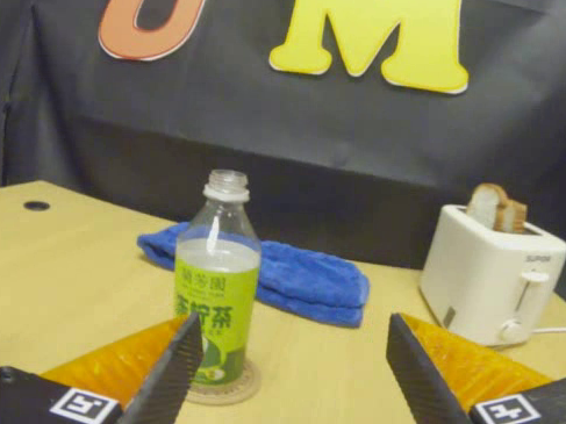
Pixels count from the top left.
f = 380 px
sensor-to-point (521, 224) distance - 408 mm.
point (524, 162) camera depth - 507 mm.
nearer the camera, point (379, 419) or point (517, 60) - Point (379, 419).
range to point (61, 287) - 407 mm.
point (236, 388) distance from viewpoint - 293 mm.
